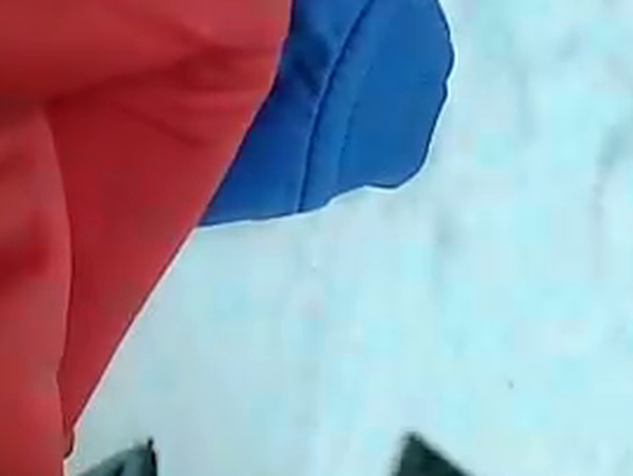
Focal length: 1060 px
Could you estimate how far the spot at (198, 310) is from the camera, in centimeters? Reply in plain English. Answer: In camera coordinates, the spot at (198, 310) has a depth of 24.9 centimeters.
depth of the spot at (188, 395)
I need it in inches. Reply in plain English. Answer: From the viewpoint of this photo, the spot at (188, 395) is 10.0 inches away.
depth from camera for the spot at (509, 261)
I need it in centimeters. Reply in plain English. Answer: Looking through the camera, the spot at (509, 261) is about 24.7 centimeters away.
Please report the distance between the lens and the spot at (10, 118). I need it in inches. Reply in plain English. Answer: The spot at (10, 118) appears at a camera distance of 7.1 inches.
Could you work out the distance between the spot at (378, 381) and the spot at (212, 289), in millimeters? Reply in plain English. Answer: The spot at (378, 381) and the spot at (212, 289) sit about 45 millimeters from each other.
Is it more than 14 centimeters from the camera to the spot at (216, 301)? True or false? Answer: true
